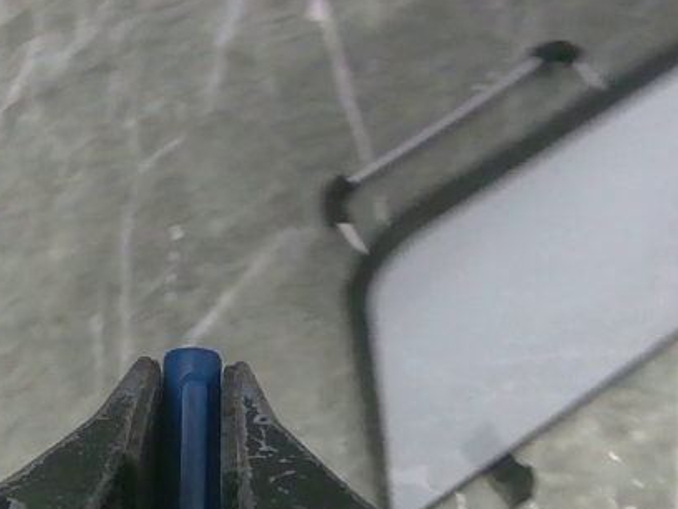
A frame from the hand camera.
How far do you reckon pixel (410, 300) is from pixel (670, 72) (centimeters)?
7.7 centimeters.

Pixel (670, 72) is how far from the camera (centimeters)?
17.5 centimeters.

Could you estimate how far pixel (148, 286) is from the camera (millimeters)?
325 millimeters.

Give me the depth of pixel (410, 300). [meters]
0.172 meters.

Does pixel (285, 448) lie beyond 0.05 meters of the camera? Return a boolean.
True

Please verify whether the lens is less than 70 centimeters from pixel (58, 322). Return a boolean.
True

